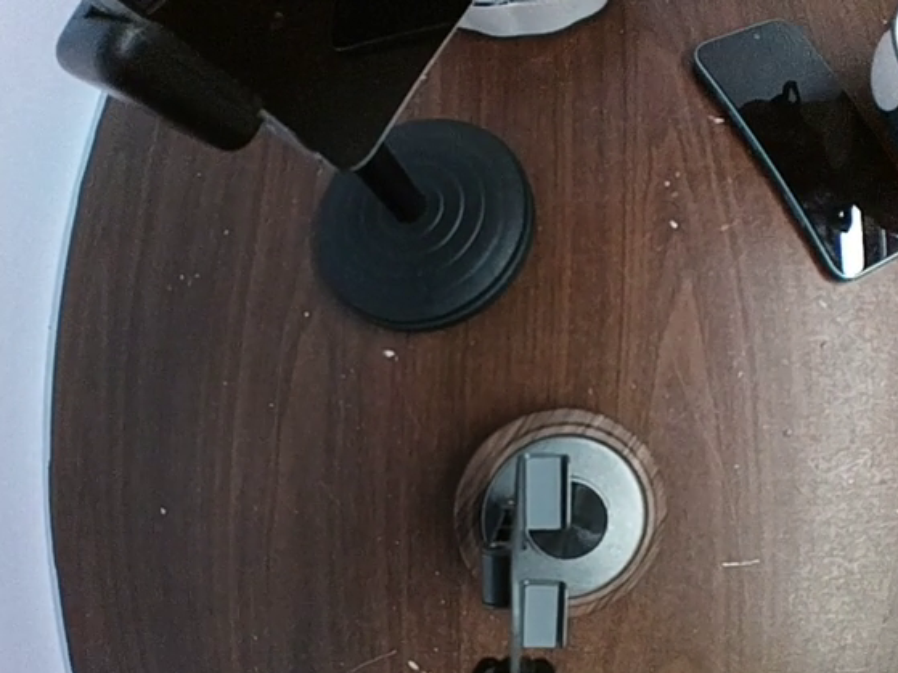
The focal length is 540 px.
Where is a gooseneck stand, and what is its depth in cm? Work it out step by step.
Pixel: (421, 232)
Opposite edges: (341, 300), (514, 156)
Span in pixels = sqrt((514 - 341)**2 + (300 - 156)**2) = 225 px
Actual span ~ 10.9 cm
Distance from the camera = focal length * actual span / span in pixels = 540 * 10.9 / 225 = 26.2 cm
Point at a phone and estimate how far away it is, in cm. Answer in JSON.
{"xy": [845, 193], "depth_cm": 22.2}
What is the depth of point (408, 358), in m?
0.26
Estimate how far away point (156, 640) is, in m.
0.28
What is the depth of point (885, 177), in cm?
21.8
